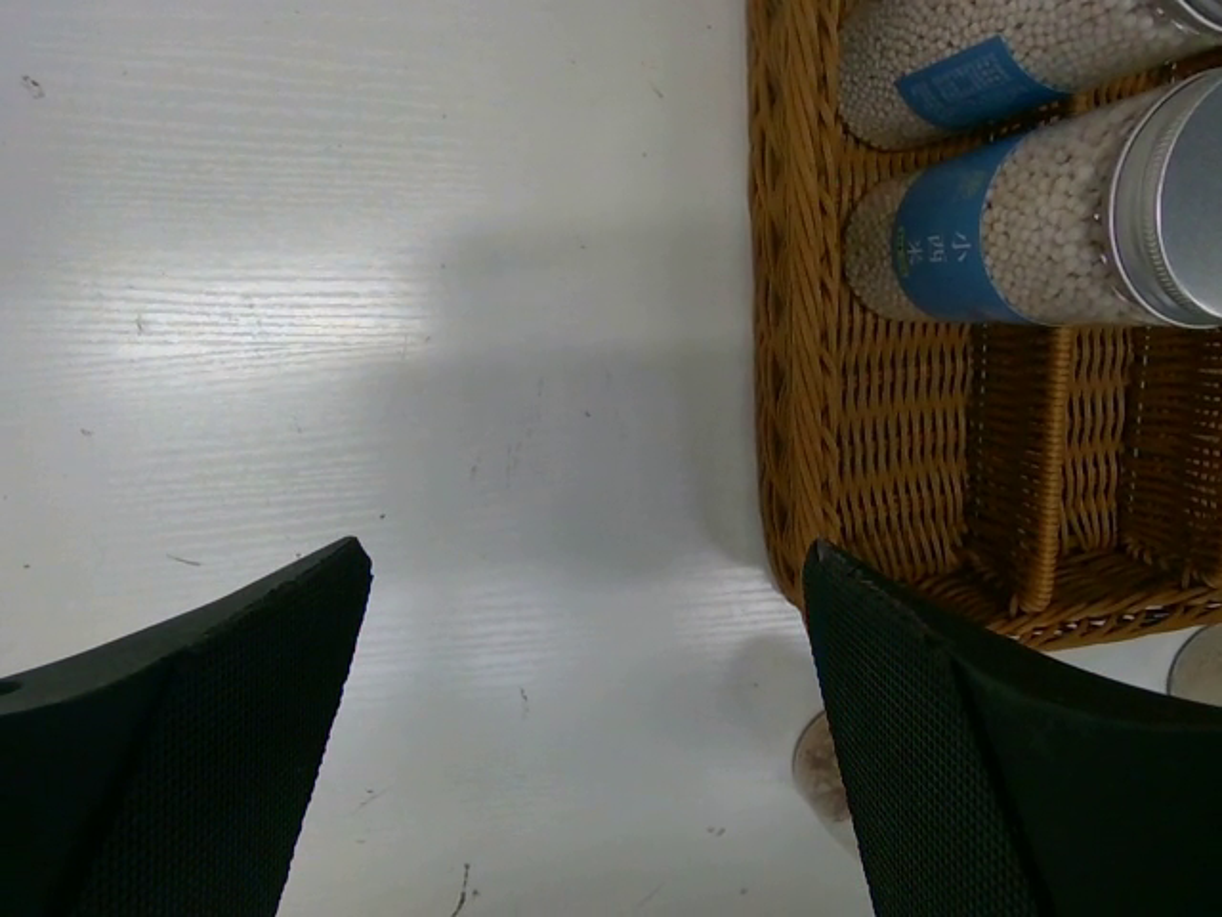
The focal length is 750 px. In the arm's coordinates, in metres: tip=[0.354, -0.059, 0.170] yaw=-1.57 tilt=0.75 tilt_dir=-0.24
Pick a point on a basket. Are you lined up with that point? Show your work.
Basket: pixel (1024, 472)
Where the gripper would land if lowered straight down: (514, 446)
Offset right in the image ≈ 0.201 m
Offset up in the image ≈ -0.009 m
Image right, in the arm's axes = (cos(yaw), sin(yaw)) = (cos(-1.57), sin(-1.57)) = (0.001, -1.000)
Image up, in the arm's axes = (-sin(yaw), cos(yaw)) = (1.000, 0.001)
Move = offset right * image right + offset up * image up = 0.201 * (0.001, -1.000) + (-0.009) * (1.000, 0.001) = (-0.009, -0.201) m
Target = tip + move = (0.354, -0.059) + (-0.009, -0.201) = (0.345, -0.260) m
Length of the move = sqrt((-0.009)^2 + (-0.201)^2) = 0.201 m
Lined up (within 0.02 m)? 0.201 >= 0.02, so no
